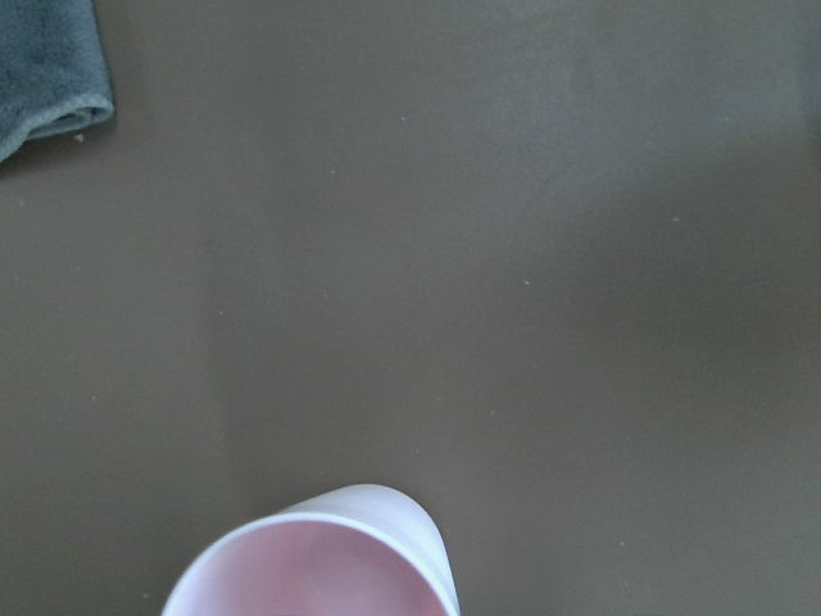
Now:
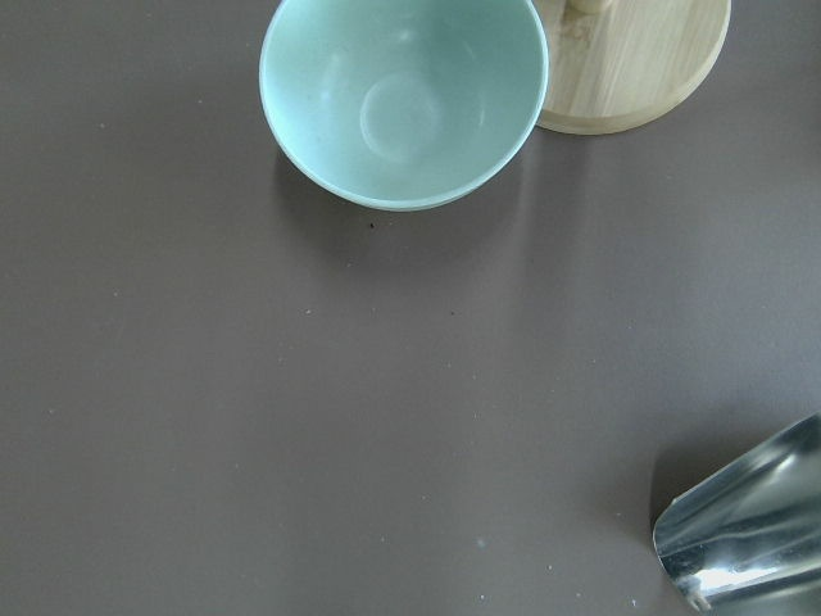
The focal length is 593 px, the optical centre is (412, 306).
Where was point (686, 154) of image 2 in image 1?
out of view
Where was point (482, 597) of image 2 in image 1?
out of view
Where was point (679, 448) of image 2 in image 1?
out of view
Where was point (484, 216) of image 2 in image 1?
out of view
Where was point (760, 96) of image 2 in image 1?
out of view
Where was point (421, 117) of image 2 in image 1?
out of view
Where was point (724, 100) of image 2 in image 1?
out of view
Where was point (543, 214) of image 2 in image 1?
out of view
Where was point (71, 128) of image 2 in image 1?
[481, 296]
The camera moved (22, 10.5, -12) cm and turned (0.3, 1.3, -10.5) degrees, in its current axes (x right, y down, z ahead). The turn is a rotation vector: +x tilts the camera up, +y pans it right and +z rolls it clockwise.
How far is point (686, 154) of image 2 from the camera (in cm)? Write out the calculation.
In image 1: out of view, so can't triangulate
Depth ≈ 31.7 cm
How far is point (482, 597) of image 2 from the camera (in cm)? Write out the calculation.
In image 1: out of view, so can't triangulate
Depth ≈ 30.0 cm
